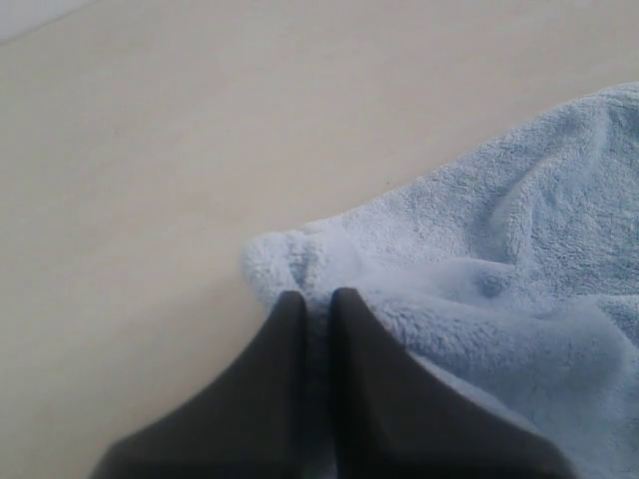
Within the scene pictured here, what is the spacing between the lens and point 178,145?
445mm

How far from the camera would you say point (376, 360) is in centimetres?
8.2

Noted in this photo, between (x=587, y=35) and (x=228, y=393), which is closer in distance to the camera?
(x=228, y=393)

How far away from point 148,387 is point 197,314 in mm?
59

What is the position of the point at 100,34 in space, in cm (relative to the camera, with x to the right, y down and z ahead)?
(-23.6, -19.9, 53.9)

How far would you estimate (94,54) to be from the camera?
1.728ft

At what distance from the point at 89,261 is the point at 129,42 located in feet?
0.817

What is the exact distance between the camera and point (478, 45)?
1.377 feet

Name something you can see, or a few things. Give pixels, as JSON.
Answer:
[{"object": "towel", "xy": [499, 290]}]

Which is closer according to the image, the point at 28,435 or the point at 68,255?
the point at 28,435

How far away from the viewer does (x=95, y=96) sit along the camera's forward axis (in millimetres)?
497

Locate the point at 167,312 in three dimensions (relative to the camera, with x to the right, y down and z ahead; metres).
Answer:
(-0.114, 0.072, 0.374)

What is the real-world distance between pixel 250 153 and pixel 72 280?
0.588 ft

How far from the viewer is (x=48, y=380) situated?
0.370m

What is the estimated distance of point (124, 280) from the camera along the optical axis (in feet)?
1.294

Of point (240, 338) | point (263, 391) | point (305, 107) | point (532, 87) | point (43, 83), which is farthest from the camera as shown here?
point (43, 83)

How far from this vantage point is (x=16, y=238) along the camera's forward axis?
0.439 meters

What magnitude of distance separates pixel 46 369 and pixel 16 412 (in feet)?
0.114
